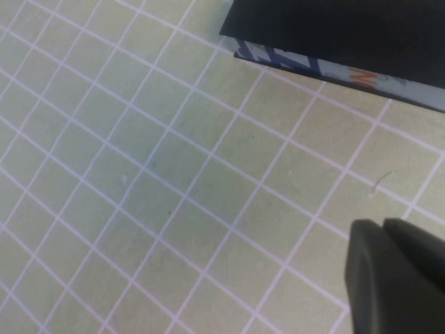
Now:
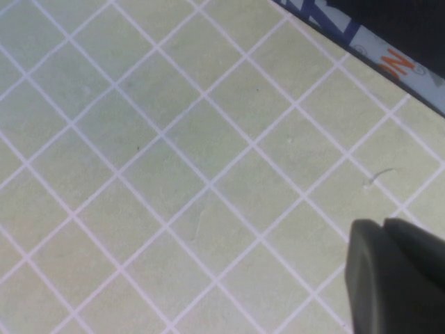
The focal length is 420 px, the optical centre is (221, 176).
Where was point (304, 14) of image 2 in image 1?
[276, 63]
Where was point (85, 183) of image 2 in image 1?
[136, 252]
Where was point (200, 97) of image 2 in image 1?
[208, 157]
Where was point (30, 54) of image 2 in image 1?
[82, 163]
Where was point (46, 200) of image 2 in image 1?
[111, 273]
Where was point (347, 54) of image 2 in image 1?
[323, 83]
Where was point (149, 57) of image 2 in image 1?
[164, 138]
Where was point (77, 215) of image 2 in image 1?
[135, 280]
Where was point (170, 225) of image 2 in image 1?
[206, 271]
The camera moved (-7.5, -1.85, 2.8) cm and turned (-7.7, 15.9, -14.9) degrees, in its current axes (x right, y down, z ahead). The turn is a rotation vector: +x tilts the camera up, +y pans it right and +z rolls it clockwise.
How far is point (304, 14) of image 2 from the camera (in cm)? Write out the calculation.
In image 1: (276, 63)
Lens distortion: small
With the camera's turn undone = (276, 63) rotated by (7.7, -15.9, 14.9) degrees = (196, 5)
Shift in x = 196 - 304 = -108 px
Pixels from centre = 196 - 221 = -25 px
Depth = (focal length * move right - pixels from centre * move ahead) / shift = (420 * (-7.5) - (-25) * 2.8) / (-108) = (-3150 - (-70)) / (-108) = -3080 / (-108) = 28.5 cm
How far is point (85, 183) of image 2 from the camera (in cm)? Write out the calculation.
In image 1: (136, 252)
Lens distortion: small
With the camera's turn undone = (136, 252) rotated by (7.7, -15.9, 14.9) degrees = (-5, 157)
Shift in x = -5 - 85 = -90 px
Pixels from centre = -5 - 221 = -226 px
Depth = (focal length * move right - pixels from centre * move ahead) / shift = (420 * (-7.5) - (-226) * 2.8) / (-90) = (-3150 - (-632.8)) / (-90) = -2517.2 / (-90) = 28.0 cm
